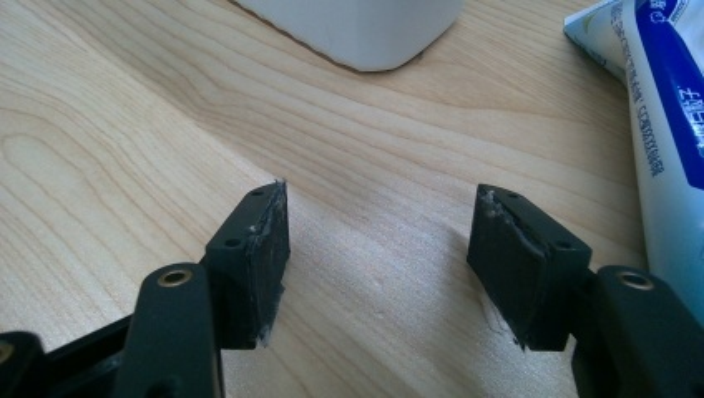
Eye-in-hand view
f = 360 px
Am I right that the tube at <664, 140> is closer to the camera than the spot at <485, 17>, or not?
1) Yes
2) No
1
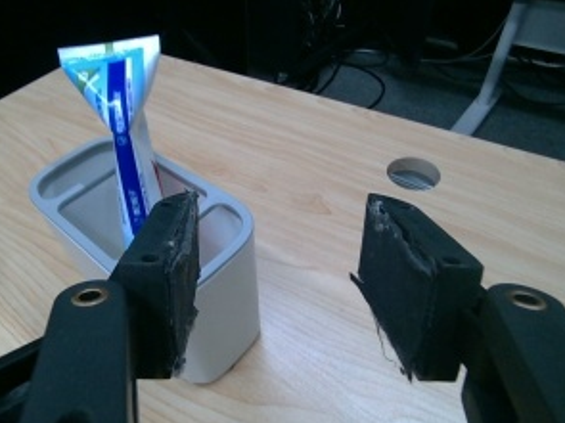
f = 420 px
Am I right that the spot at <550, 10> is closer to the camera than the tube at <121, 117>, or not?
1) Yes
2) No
2
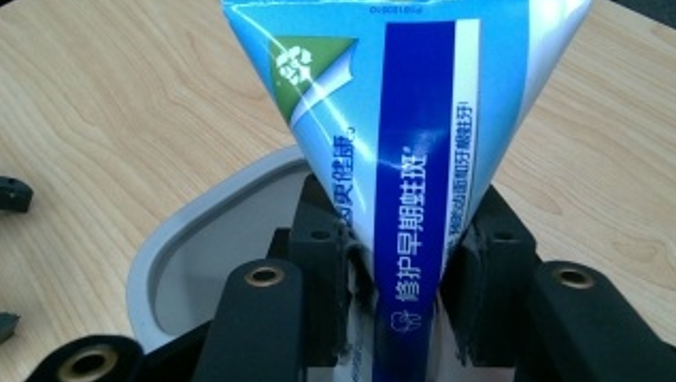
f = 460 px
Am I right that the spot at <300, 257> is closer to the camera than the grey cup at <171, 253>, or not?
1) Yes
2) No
1
